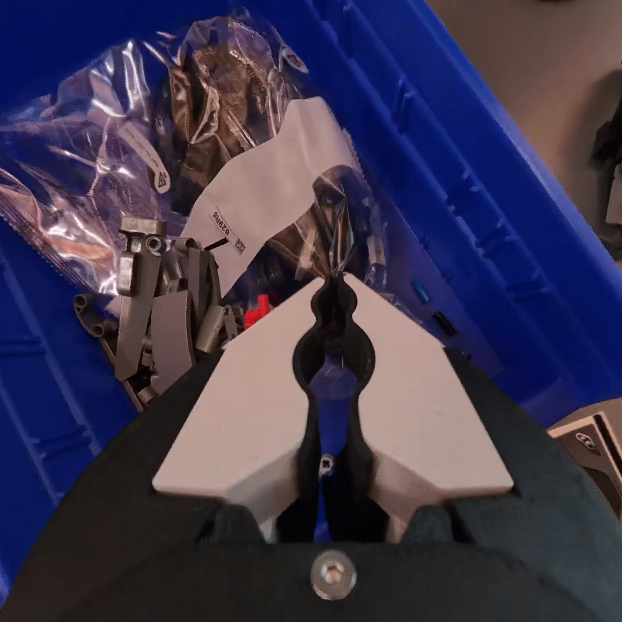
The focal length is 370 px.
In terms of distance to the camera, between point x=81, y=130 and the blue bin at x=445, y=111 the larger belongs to point x=81, y=130.
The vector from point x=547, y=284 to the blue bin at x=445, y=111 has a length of 3.0 inches.
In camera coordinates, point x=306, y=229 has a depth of 6.1 inches.
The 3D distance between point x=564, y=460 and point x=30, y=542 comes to 6.5 inches.
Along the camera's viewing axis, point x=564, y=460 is 2.5 inches out.
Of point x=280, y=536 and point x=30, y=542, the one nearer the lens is point x=30, y=542.
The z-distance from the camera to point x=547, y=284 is 5.2 inches.
